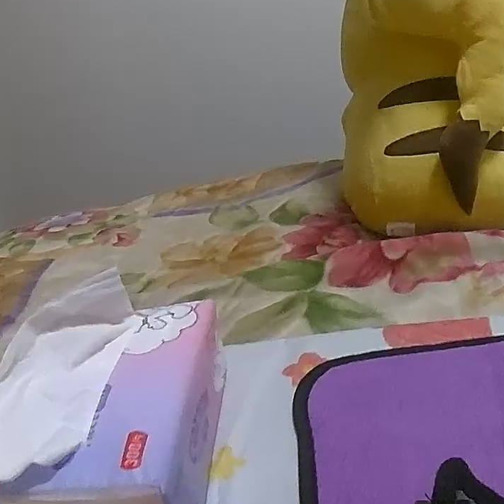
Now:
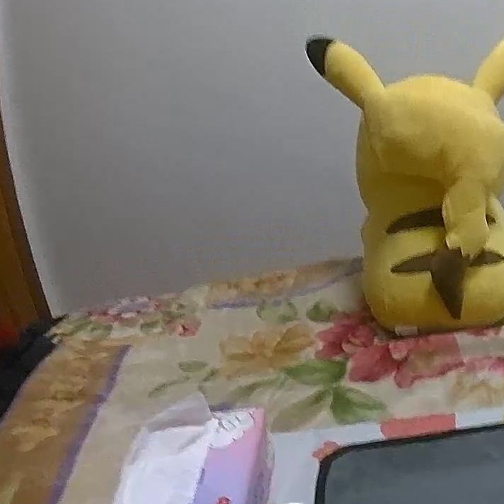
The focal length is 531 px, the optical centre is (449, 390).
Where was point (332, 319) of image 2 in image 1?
[303, 221]
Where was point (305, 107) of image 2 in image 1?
[272, 21]
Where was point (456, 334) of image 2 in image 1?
[465, 233]
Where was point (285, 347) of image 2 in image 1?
[244, 251]
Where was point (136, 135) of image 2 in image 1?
[86, 55]
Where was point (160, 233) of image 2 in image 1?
[107, 161]
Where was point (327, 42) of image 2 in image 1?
out of view
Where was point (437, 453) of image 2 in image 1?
[475, 366]
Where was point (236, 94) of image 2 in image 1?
[198, 7]
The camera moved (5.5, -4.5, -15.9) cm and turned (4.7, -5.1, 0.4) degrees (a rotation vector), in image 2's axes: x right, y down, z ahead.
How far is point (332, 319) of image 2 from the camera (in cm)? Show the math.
In image 1: (303, 221)
Lens distortion: too large to triangulate
Estimated depth ~ 79.0 cm
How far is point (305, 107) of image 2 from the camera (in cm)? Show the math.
In image 1: (272, 21)
Lens distortion: too large to triangulate
Estimated depth ~ 139.1 cm
